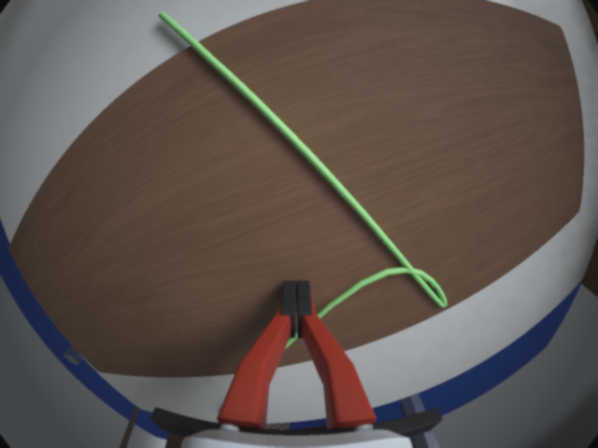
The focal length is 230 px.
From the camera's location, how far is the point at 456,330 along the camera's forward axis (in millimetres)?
159

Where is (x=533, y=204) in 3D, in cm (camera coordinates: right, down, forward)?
(18.8, -1.5, 11.2)

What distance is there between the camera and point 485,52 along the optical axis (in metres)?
0.075

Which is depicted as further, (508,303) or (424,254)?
(508,303)

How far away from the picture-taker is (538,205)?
11.3 cm

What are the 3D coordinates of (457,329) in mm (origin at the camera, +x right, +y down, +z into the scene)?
(146, 98, 158)

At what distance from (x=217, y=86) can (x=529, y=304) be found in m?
0.371

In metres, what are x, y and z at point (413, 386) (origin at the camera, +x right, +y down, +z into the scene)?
(0.135, 0.192, 0.195)

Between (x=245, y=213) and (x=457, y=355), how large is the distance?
26.0 cm

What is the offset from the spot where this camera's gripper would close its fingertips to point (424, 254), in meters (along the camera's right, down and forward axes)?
(0.077, -0.021, -0.004)

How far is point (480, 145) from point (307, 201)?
10.8cm

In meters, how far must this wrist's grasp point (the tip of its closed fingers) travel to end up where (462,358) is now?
0.235

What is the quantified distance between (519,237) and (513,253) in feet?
0.048

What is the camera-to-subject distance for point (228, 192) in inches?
4.09

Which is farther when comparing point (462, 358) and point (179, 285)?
point (462, 358)

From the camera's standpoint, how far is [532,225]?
0.119 meters

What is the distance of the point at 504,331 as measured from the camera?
177mm

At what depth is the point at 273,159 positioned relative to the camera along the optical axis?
0.325 ft

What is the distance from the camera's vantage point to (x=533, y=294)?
159mm

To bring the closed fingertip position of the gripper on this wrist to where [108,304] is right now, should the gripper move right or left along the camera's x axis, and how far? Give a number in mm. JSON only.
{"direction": "left", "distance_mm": 154}

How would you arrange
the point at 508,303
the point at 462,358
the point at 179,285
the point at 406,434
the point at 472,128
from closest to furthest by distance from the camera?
the point at 406,434, the point at 472,128, the point at 179,285, the point at 508,303, the point at 462,358

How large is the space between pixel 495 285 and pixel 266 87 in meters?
0.226

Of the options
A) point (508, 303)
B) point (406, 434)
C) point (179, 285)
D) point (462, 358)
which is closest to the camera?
point (406, 434)

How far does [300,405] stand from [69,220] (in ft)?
0.902

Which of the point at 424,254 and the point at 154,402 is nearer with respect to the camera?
the point at 424,254

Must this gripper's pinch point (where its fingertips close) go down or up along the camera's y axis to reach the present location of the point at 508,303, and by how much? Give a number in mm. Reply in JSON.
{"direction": "down", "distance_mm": 45}

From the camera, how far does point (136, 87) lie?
8.0 cm
